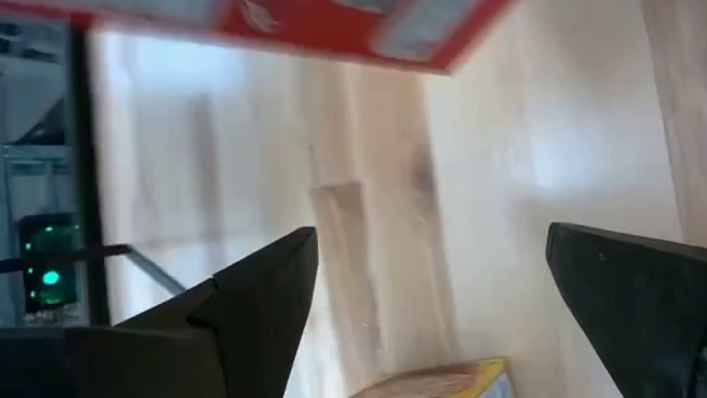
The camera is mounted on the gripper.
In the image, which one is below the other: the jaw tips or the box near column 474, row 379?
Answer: the box near column 474, row 379
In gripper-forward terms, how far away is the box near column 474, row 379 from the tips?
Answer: 25 millimeters
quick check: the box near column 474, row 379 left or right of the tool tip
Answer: right
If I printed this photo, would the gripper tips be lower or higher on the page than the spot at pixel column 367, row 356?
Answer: higher
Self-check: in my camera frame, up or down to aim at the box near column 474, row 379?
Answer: down
